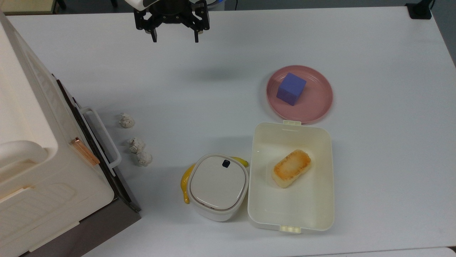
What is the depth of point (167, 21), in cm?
65.2
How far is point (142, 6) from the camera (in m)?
0.525
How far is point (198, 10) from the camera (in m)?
0.633
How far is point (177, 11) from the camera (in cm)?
59.7
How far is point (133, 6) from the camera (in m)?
0.521
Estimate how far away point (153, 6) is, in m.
0.594
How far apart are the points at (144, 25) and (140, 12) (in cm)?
4.4
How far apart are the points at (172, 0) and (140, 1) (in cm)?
7.1
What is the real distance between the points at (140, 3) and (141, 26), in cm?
15.0
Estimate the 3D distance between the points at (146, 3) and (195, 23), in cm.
16.6
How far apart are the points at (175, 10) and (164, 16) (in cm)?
4.5
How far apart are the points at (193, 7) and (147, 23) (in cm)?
11.2
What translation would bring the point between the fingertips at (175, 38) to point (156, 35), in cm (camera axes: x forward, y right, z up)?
-0.9, -4.2, 0.4
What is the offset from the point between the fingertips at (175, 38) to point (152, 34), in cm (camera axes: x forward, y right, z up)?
-3.2, -4.5, 0.0
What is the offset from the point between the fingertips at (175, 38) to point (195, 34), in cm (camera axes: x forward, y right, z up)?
-2.9, 4.8, 0.0
